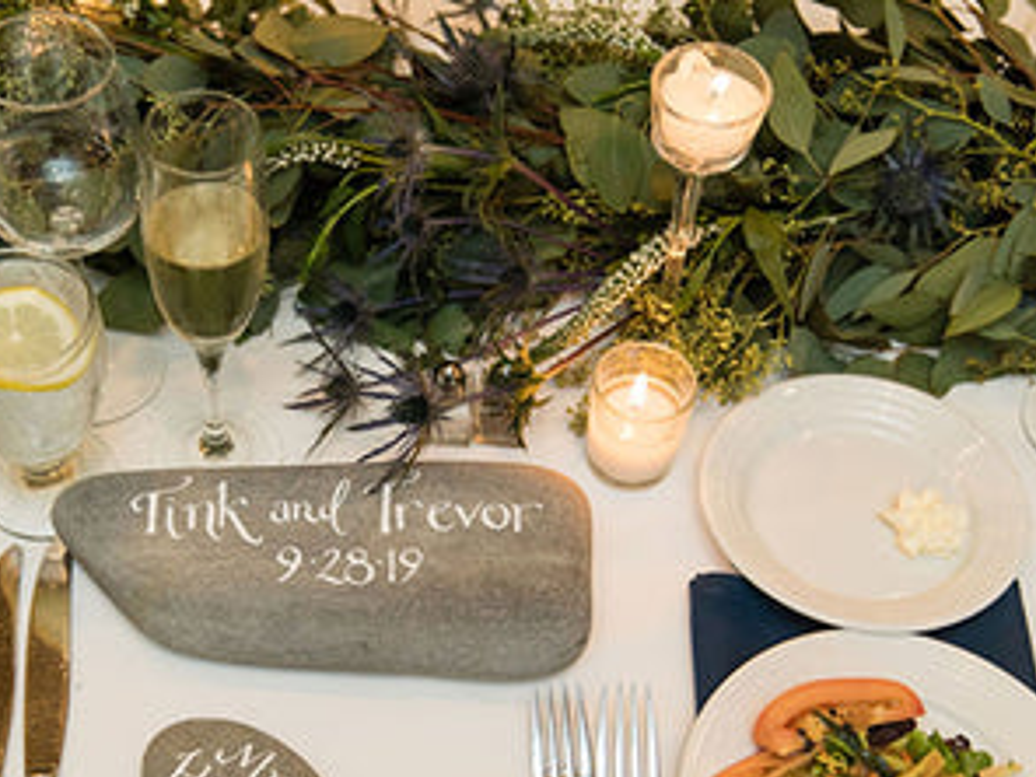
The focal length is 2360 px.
the large gray stone place card seen at (348,561) long side: 24.4 centimetres.
point-to-point distance the white dinner plate seen at (950,712)–the water glass with lemon seen at (22,376): 44.2 centimetres.
